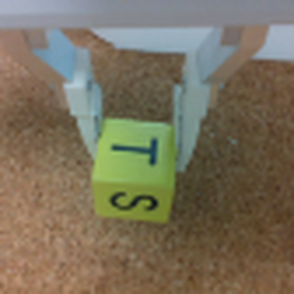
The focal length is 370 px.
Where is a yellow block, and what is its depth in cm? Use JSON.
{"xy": [134, 173], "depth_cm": 16.8}
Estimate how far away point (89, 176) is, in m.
0.231
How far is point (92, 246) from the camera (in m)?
0.203
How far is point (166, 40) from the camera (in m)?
0.308
